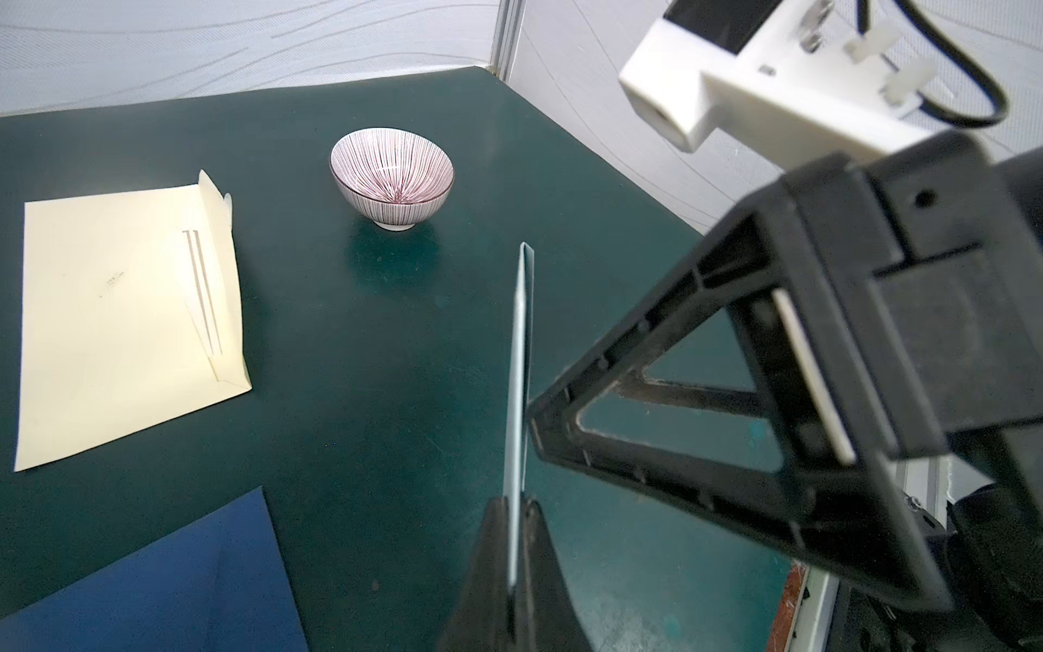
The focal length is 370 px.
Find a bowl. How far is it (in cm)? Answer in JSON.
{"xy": [393, 170], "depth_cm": 38.7}
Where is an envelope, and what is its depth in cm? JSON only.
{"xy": [132, 313], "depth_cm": 26.0}
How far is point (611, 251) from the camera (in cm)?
44.5
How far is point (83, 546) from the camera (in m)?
0.19
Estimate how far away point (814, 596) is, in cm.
26.7
